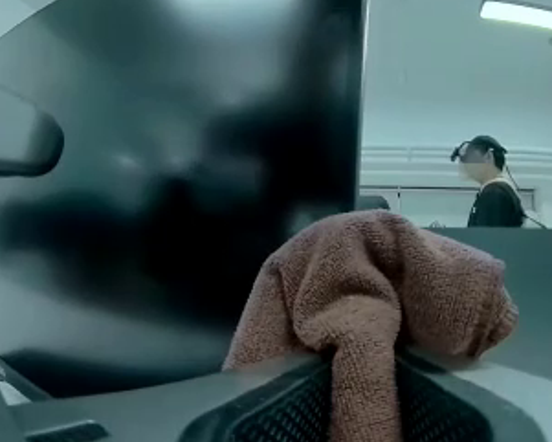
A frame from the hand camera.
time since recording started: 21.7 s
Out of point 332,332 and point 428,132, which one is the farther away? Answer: Point 428,132.
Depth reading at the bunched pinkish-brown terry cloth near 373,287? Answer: 0.09 meters.
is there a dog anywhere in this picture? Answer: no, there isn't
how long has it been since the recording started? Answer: it's been 21.7 s since the recording started.
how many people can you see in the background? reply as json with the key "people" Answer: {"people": 1}
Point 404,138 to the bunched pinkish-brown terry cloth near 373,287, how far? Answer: 3.13 meters.
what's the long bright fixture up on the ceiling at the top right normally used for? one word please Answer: lighting
